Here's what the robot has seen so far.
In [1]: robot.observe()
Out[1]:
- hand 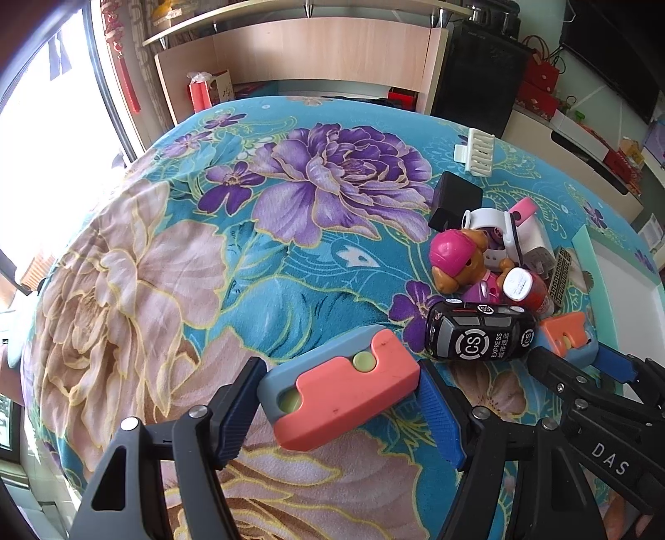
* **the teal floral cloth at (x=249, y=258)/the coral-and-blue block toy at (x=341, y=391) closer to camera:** the coral-and-blue block toy
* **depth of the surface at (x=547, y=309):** 14 cm
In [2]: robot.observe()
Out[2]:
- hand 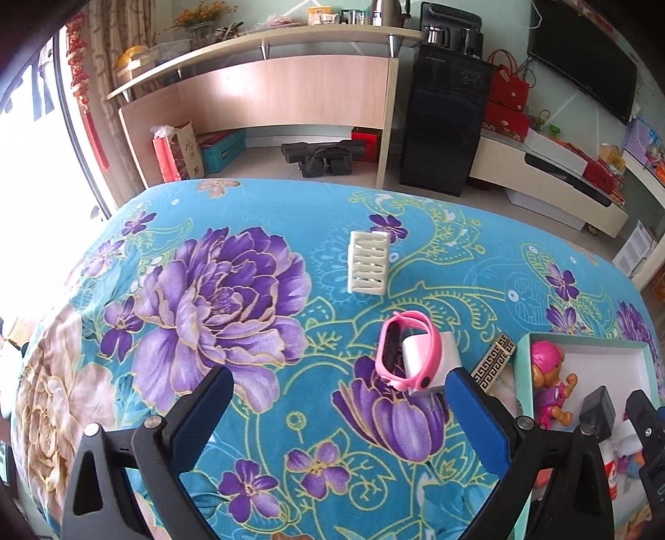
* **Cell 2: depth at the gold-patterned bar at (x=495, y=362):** 18 cm
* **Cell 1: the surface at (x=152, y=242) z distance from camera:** 18 cm
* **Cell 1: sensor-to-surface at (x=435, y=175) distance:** 24 cm
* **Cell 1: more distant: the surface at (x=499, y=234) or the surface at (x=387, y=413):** the surface at (x=499, y=234)
